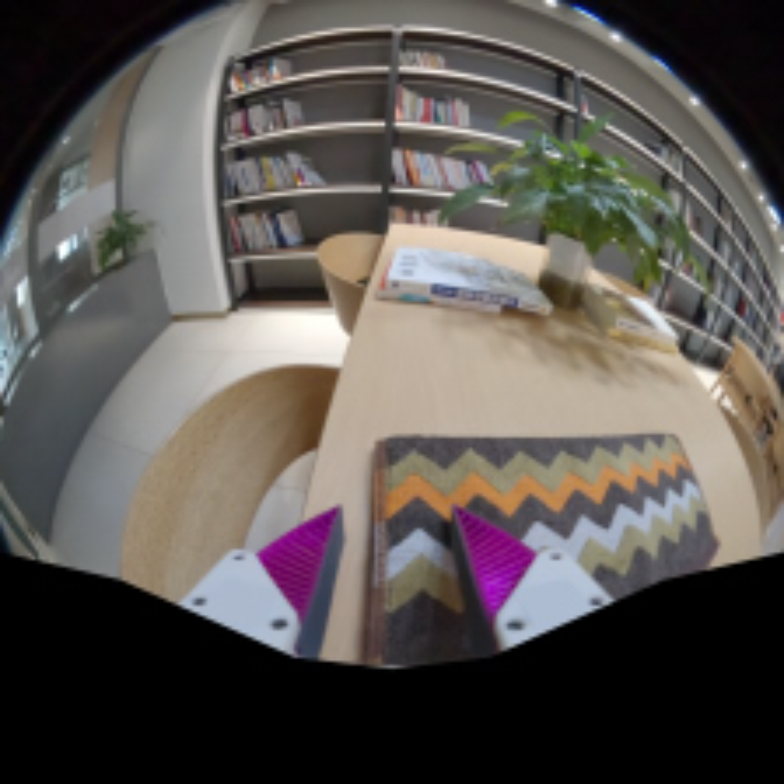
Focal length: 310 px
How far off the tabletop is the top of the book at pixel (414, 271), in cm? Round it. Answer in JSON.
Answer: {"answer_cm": 4}
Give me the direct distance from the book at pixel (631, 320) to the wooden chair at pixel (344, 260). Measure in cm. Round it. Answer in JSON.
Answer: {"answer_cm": 74}
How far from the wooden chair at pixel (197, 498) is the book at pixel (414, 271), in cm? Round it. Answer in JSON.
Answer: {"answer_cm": 43}
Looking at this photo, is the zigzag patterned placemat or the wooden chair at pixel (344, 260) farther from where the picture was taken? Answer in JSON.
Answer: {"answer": "wooden chair"}
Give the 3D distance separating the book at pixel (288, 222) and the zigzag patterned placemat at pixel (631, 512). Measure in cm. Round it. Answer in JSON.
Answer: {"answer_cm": 211}
